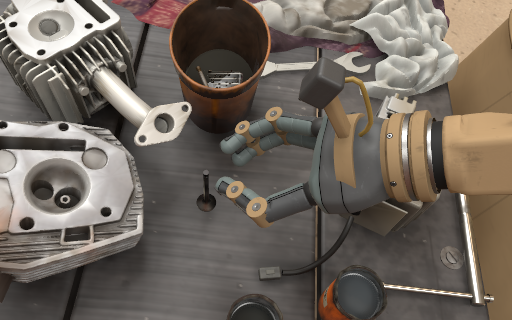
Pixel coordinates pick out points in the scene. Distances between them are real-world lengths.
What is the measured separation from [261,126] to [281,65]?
209 mm

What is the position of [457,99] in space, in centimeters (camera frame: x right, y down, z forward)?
(35.0, -10.5, 77.3)

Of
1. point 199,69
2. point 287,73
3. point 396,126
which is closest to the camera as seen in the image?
point 396,126

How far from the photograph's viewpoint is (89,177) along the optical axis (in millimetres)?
381

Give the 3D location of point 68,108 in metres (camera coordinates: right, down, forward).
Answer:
(-0.189, -0.052, 0.449)

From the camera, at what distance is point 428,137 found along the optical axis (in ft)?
0.885

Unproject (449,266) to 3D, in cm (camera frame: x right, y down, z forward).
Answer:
(19.1, 10.5, 44.0)

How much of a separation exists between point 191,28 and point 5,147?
8.47 inches

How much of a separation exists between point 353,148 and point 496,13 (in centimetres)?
129.2

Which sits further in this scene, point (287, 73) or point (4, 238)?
point (287, 73)

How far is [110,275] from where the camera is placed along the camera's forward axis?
1.334 feet

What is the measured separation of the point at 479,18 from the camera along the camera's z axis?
130.1 cm

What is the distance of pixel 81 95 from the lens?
432 millimetres

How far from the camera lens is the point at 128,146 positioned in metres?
0.474

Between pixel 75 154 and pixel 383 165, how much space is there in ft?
0.851

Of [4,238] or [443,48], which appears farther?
[443,48]

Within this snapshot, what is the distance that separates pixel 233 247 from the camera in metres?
0.430

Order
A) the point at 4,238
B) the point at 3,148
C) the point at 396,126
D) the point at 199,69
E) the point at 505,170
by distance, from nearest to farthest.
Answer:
the point at 505,170 → the point at 396,126 → the point at 4,238 → the point at 3,148 → the point at 199,69

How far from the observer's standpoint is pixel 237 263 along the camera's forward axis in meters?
0.423

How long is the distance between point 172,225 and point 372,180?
224mm

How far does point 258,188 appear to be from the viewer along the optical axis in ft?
1.521

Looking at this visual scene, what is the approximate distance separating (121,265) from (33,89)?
188 millimetres

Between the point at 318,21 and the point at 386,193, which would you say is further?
the point at 318,21
